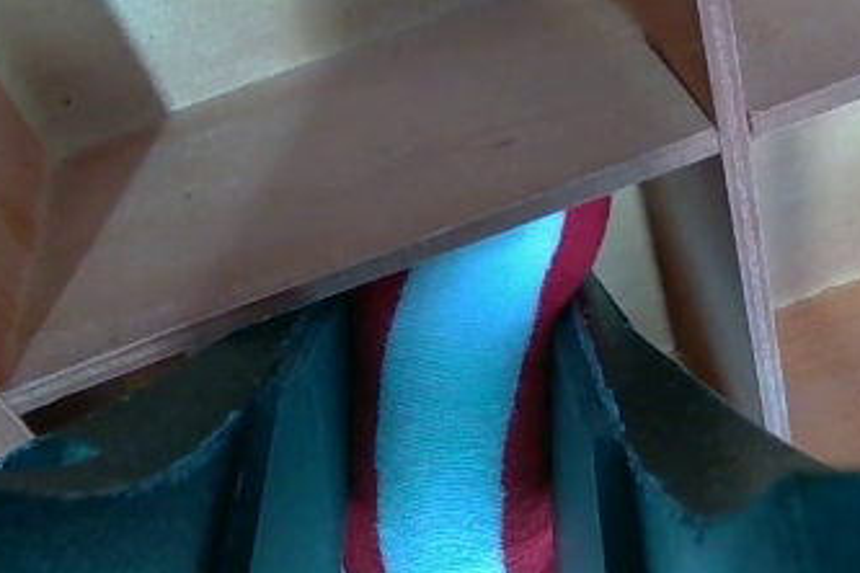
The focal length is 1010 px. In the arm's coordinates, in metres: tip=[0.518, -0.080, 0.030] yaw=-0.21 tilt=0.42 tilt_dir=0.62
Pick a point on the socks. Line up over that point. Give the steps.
Socks: at (455, 478)
Where the gripper would land: (457, 268)
Offset right in the image ≈ -0.010 m
Offset up in the image ≈ 0.002 m
Image right, in the arm's axes = (cos(yaw), sin(yaw)) = (cos(-0.21), sin(-0.21)) = (0.978, -0.208)
Image up, in the arm's axes = (-sin(yaw), cos(yaw)) = (0.208, 0.978)
Move = offset right × image right + offset up × image up = -0.010 × (0.978, -0.208) + 0.002 × (0.208, 0.978) = (-0.009, 0.004) m
Target = tip + move = (0.518, -0.080) + (-0.009, 0.004) = (0.509, -0.076) m
Distance to move = √((-0.009)² + 0.004²) = 0.010 m
Lined up before moving (within 0.02 m)? 0.010 < 0.02, so yes
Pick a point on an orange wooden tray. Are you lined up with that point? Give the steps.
Orange wooden tray: at (321, 143)
Where the gripper would land: (457, 268)
Offset right in the image ≈ -0.018 m
Offset up in the image ≈ 0.027 m
Image right, in the arm's axes = (cos(yaw), sin(yaw)) = (cos(-0.21), sin(-0.21)) = (0.978, -0.208)
Image up, in the arm's axes = (-sin(yaw), cos(yaw)) = (0.208, 0.978)
Move = offset right × image right + offset up × image up = -0.018 × (0.978, -0.208) + 0.027 × (0.208, 0.978) = (-0.012, 0.030) m
Target = tip + move = (0.518, -0.080) + (-0.012, 0.030) = (0.506, -0.050) m
Distance to move = √((-0.012)² + 0.030²) = 0.032 m
Lined up (within 0.02 m)? 0.032 ≥ 0.02, so no
